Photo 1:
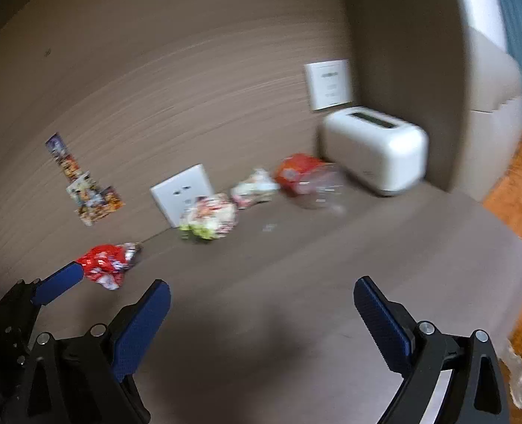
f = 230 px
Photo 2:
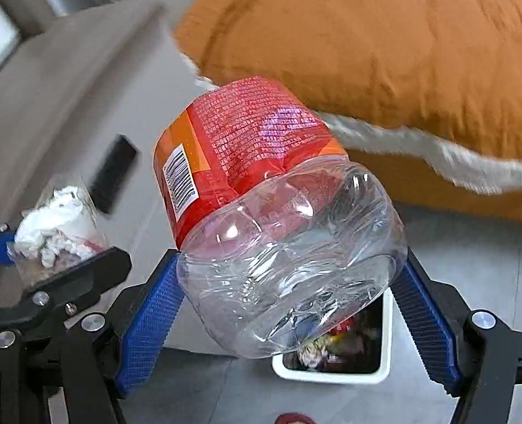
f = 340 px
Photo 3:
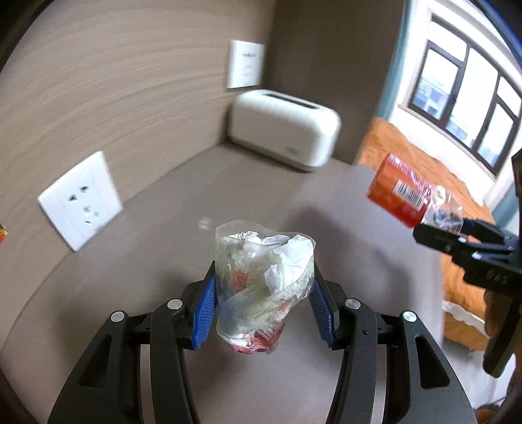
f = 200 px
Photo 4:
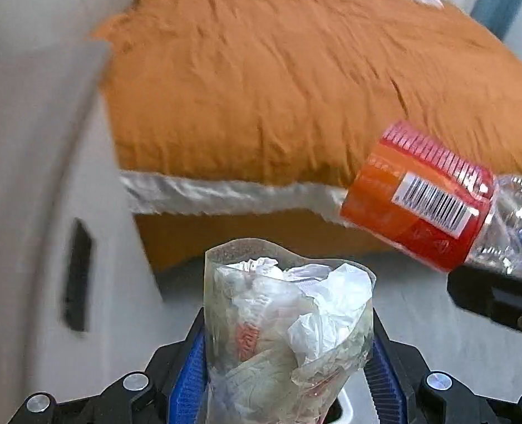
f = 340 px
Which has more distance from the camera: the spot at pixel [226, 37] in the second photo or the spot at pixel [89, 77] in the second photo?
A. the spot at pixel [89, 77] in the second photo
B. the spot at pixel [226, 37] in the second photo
B
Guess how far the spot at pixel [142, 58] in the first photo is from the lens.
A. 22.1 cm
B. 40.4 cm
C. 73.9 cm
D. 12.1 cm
A
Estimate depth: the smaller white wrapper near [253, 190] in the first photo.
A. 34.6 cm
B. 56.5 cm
A
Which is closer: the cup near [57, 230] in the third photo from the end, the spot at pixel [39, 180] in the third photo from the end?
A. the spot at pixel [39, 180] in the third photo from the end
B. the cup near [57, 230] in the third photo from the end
B
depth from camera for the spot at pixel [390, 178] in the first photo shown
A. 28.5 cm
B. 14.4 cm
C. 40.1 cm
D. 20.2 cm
A
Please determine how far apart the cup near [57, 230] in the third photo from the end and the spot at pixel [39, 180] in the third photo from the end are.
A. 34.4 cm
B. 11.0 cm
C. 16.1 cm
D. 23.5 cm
B
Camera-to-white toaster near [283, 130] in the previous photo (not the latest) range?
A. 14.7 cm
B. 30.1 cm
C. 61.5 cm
B
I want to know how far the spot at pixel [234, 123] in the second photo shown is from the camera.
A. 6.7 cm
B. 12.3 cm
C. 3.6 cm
B
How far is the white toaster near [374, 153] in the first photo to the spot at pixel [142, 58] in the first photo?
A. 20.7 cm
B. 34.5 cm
B
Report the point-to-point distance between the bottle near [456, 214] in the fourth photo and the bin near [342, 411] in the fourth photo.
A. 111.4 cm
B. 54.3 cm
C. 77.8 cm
B
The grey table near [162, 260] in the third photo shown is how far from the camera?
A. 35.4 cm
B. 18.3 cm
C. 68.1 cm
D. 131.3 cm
B
